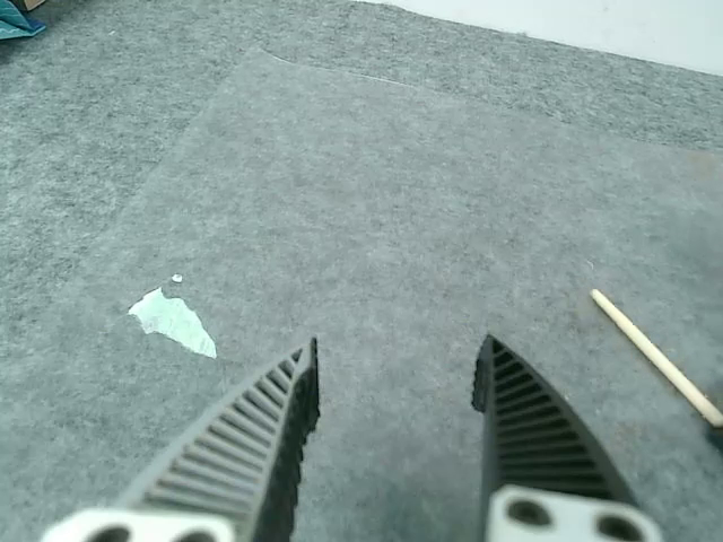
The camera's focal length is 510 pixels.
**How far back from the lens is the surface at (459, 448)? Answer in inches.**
7.9 inches

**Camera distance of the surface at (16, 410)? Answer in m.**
0.194 meters

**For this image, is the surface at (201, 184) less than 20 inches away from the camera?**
yes

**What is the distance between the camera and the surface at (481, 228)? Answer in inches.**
10.7 inches

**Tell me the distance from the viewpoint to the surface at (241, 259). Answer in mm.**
246 millimeters

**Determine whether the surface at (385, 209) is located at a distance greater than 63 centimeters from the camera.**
no

